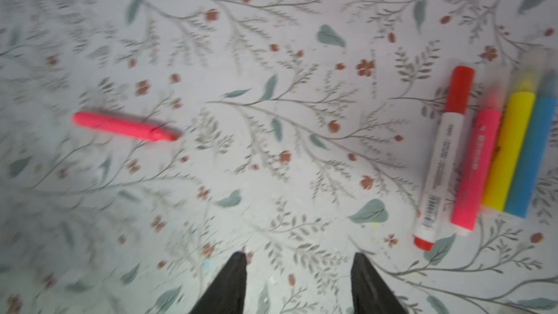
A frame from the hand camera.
gripper-frame in-plane fingertip move to the red cap: Right 5.4 inches, up 1.7 inches.
the red cap axial distance ahead of gripper: 4.7 inches.
